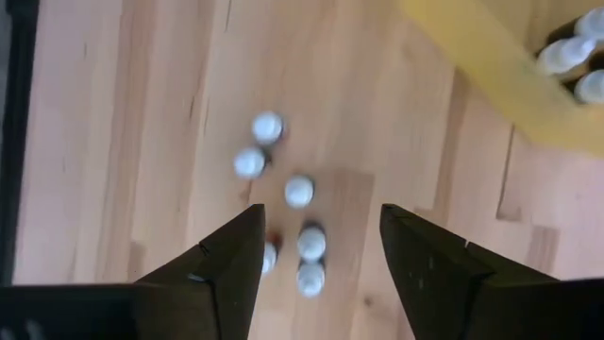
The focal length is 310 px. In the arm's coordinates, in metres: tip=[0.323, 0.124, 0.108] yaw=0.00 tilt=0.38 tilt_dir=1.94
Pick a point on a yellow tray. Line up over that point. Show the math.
Yellow tray: at (559, 123)
Going straight down, the gripper lands at: (337, 195)
Offset right in the image ≈ 0.151 m
Offset up in the image ≈ 0.052 m
Image right, in the arm's axes = (cos(yaw), sin(yaw)) = (cos(0.00), sin(0.00)) = (1.000, 0.000)
Image up, in the arm's axes = (-sin(yaw), cos(yaw)) = (0.000, 1.000)
Move = offset right × image right + offset up × image up = 0.151 × (1.000, 0.000) + 0.052 × (0.000, 1.000) = (0.151, 0.052) m
Goal = tip + move = (0.323, 0.124) + (0.151, 0.052) = (0.474, 0.176) m
Length of the move = √(0.151² + 0.052²) = 0.160 m
Lined up already (within 0.02 m)? 0.160 ≥ 0.02, so no
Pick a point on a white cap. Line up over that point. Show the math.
White cap: at (311, 272)
Going straight down, the gripper lands at: (337, 195)
Offset right in the image ≈ -0.014 m
Offset up in the image ≈ -0.045 m
Image right, in the arm's axes = (cos(yaw), sin(yaw)) = (cos(0.00), sin(0.00)) = (1.000, 0.000)
Image up, in the arm's axes = (-sin(yaw), cos(yaw)) = (0.000, 1.000)
Move = offset right × image right + offset up × image up = -0.014 × (1.000, 0.000) + (-0.045) × (0.000, 1.000) = (-0.014, -0.045) m
Goal = tip + move = (0.323, 0.124) + (-0.014, -0.045) = (0.309, 0.079) m
Length of the move = √((-0.014)² + (-0.045)²) = 0.047 m
Lined up already (within 0.02 m)? 0.047 ≥ 0.02, so no
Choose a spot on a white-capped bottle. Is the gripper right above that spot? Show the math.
White-capped bottle: at (564, 55)
Going straight down, the gripper lands at: (337, 195)
Offset right in the image ≈ 0.126 m
Offset up in the image ≈ 0.083 m
Image right, in the arm's axes = (cos(yaw), sin(yaw)) = (cos(0.00), sin(0.00)) = (1.000, 0.000)
Image up, in the arm's axes = (-sin(yaw), cos(yaw)) = (0.000, 1.000)
Move = offset right × image right + offset up × image up = 0.126 × (1.000, 0.000) + 0.083 × (0.000, 1.000) = (0.126, 0.083) m
Goal = tip + move = (0.323, 0.124) + (0.126, 0.083) = (0.449, 0.207) m
Length of the move = √(0.126² + 0.083²) = 0.151 m
Lined up (within 0.02 m)? 0.151 ≥ 0.02, so no
